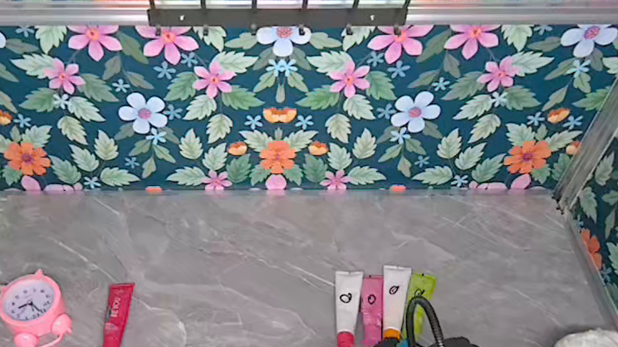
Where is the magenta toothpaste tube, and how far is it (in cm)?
(120, 297), 105.5 cm
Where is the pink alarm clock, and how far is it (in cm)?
(31, 305), 102.6 cm
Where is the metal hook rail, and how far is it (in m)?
(203, 16), 0.932 m
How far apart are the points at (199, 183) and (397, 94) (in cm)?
41.9
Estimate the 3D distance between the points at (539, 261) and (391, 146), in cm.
34.5
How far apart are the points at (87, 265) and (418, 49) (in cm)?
68.8
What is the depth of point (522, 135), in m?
1.16
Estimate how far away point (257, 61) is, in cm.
103.3
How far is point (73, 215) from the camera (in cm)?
119.4
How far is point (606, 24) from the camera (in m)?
0.99
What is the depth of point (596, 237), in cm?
117.5
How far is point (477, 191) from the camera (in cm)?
126.3
